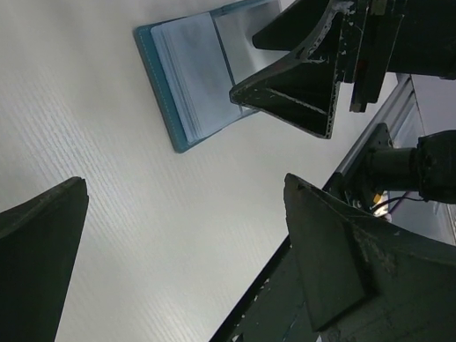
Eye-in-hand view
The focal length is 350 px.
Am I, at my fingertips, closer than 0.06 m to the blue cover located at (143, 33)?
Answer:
no
